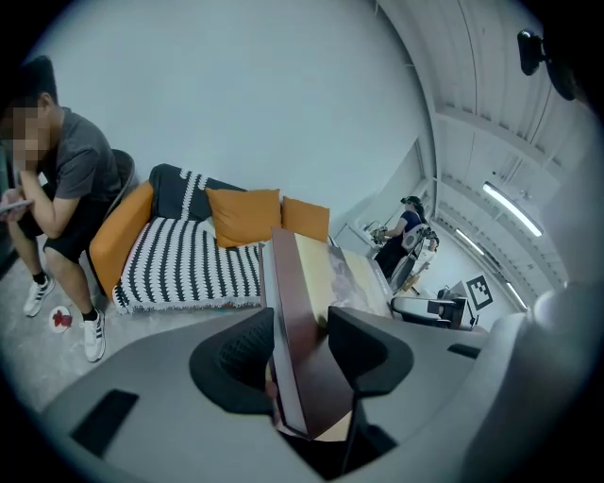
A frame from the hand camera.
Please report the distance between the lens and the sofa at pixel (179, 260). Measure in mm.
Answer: 570 mm.
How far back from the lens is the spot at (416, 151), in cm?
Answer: Estimated at 199.7 cm.
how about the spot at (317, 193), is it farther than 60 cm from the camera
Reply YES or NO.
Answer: YES.
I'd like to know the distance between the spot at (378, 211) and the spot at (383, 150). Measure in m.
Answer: Around 1.449 m, point to point.
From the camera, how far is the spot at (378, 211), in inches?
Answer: 103.9 in, roughly.
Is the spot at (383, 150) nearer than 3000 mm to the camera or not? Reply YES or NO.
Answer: YES.
